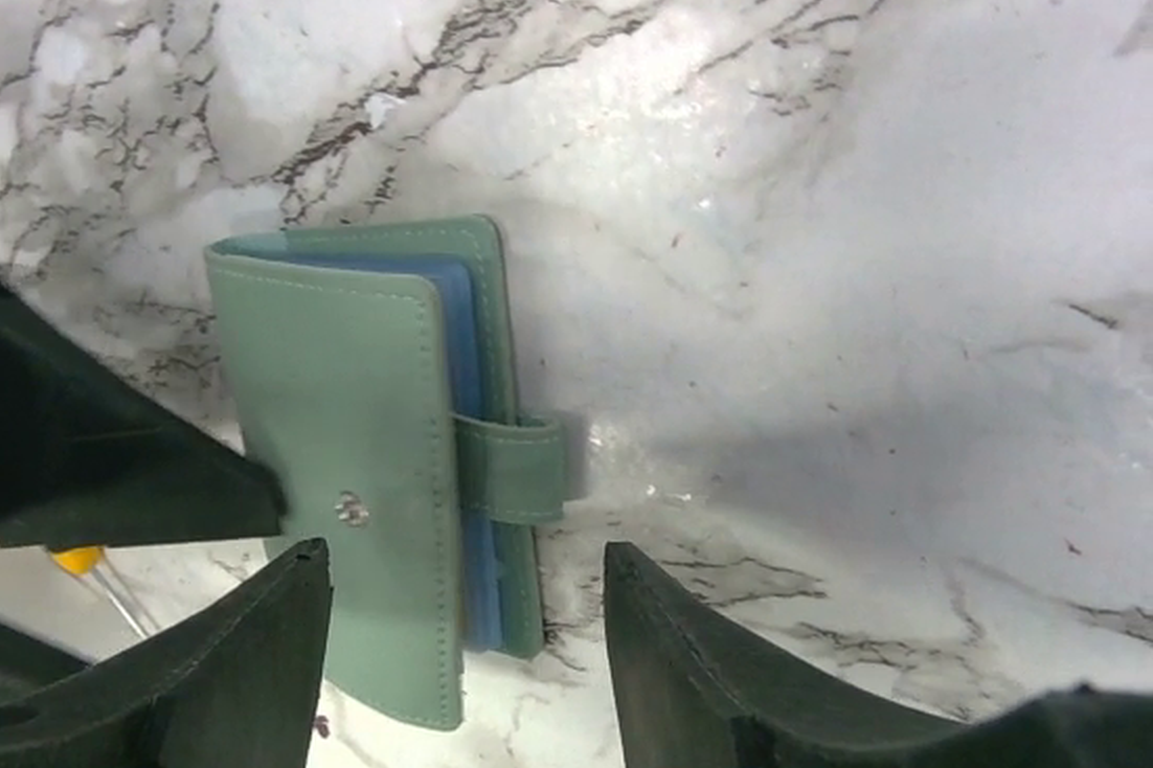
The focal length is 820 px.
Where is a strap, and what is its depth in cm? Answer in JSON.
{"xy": [511, 467], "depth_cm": 16.5}
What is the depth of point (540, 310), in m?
0.17
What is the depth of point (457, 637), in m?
0.18
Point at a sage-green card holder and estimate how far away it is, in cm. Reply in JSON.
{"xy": [333, 348], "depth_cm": 16.4}
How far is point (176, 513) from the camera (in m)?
0.19
